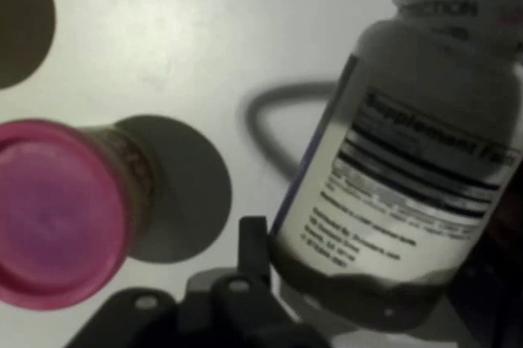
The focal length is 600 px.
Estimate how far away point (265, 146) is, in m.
0.20
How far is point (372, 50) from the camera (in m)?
0.13
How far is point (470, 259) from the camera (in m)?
0.15
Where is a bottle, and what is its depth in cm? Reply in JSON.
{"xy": [434, 115], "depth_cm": 12.3}
